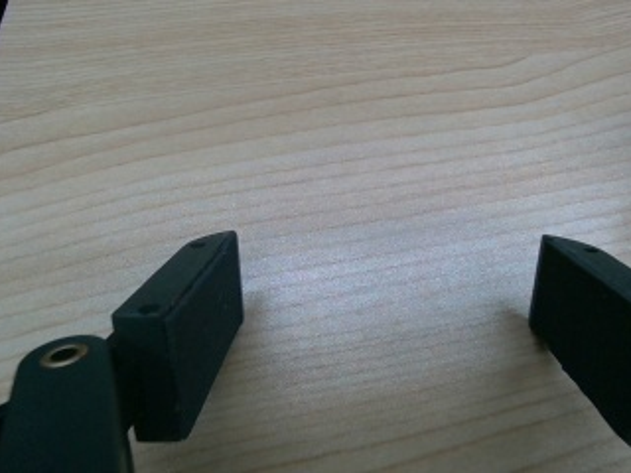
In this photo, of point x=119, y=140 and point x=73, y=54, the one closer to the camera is point x=119, y=140.
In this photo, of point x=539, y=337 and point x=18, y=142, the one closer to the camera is point x=539, y=337.
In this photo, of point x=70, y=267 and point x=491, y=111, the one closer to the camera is point x=70, y=267.
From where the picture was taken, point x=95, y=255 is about 0.12 meters away.
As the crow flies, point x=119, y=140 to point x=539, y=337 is 0.13 meters.
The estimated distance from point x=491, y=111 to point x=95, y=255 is 0.13 meters.
